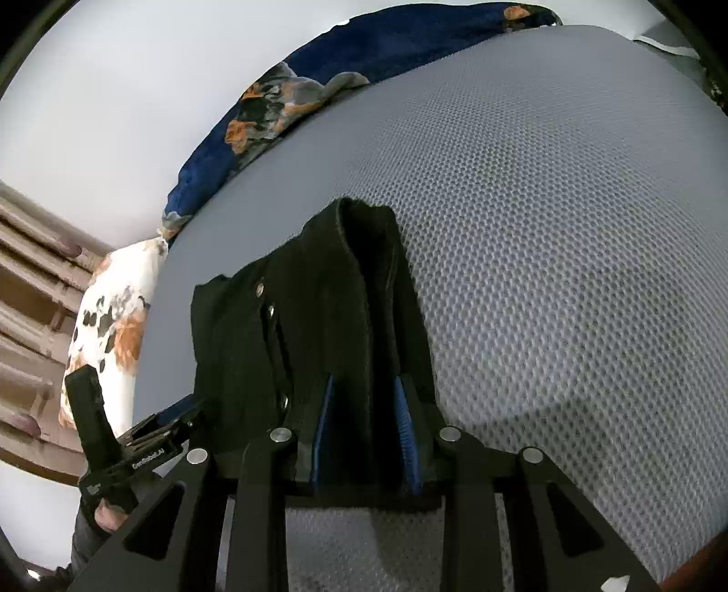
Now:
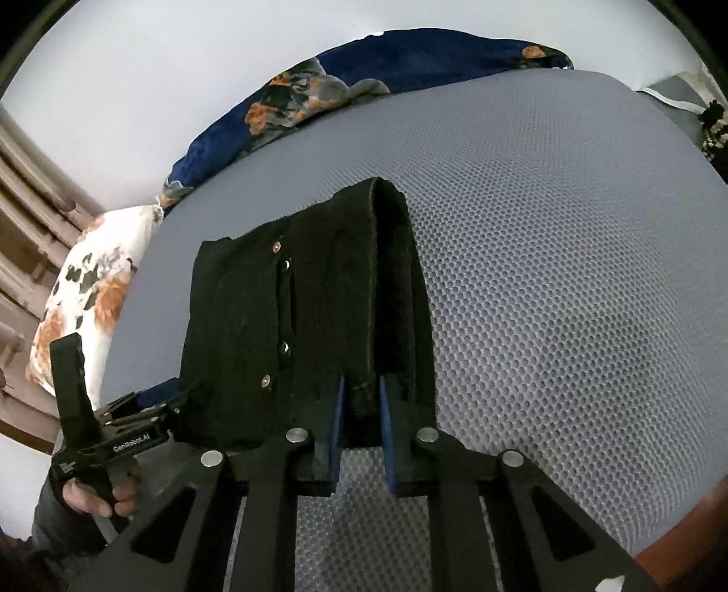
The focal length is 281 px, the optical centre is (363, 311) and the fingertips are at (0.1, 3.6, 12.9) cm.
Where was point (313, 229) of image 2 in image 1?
[292, 269]
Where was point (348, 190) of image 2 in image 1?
[318, 220]
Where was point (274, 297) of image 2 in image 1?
[262, 340]
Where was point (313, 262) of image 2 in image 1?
[297, 304]
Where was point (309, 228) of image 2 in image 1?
[287, 268]
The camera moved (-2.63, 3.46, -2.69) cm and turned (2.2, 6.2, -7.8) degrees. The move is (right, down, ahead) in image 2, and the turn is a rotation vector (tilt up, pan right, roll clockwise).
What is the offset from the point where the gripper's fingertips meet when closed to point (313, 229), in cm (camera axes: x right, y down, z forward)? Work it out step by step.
Same point in image 1: (292, 269)
Lens distortion: small
Corrected for the turn = (292, 269) rotated by (-2.2, -6.2, 7.8) degrees = (265, 267)
Disparity in x = 265 - 313 = -48 px
Pixels from centre = 265 - 363 = -98 px
Depth = (focal length * move right - pixels from centre * move ahead) / disparity = (281 * (-2.63) - (-98) * (-2.69)) / (-48) = (-739.03 - 263.62) / (-48) = -1002.65 / (-48) = 20.9 cm
Right of the camera ~ -3.9 cm
Down from the camera ~ -6.3 cm
From the fingertips = (right, down, depth) - fingertips = (-3.9, -6.3, 20.9) - (0.1, 3.6, 12.9) = (-4.0, -9.9, 8.0) cm
Is that point where the fingertips would close? no
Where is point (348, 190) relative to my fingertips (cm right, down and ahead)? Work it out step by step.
Same point in image 1: (318, 220)
Lens distortion: small
Corrected for the turn = (318, 220) rotated by (-2.2, -6.2, 7.8) degrees = (299, 223)
Disparity in x = 299 - 348 = -49 px
Pixels from centre = 299 - 363 = -64 px
Depth = (focal length * move right - pixels from centre * move ahead) / disparity = (281 * (-2.63) - (-64) * (-2.69)) / (-49) = (-739.03 - 172.16) / (-49) = -911.19 / (-49) = 18.6 cm
Right of the camera ~ -1.1 cm
Down from the camera ~ -8.6 cm
From the fingertips = (right, down, depth) - fingertips = (-1.1, -8.6, 18.6) - (0.1, 3.6, 12.9) = (-1.2, -12.2, 5.7) cm
Is that point where the fingertips would close? no
